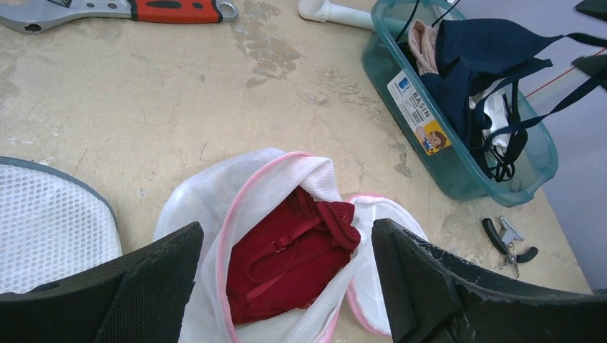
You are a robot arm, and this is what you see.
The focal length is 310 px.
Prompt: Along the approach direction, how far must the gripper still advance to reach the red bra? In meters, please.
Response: I'd say 0.055m.

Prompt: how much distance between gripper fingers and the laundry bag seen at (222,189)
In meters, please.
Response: Around 0.142m, I'd say.

